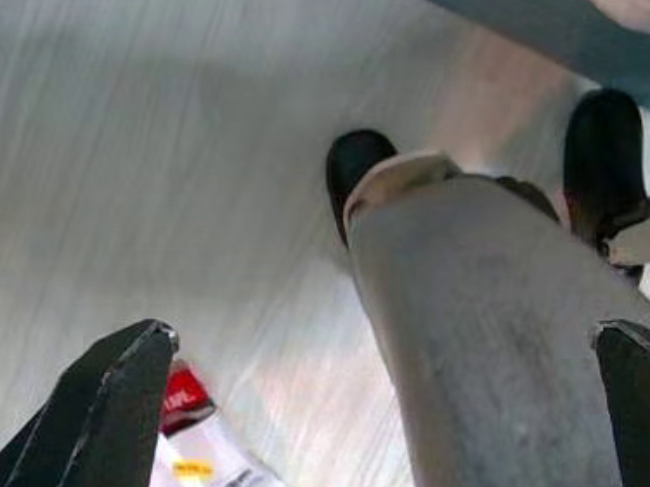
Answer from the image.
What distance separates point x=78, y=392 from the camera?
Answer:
3.3 in
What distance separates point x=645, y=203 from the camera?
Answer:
22.8 in
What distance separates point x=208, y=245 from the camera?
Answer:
24.9 in
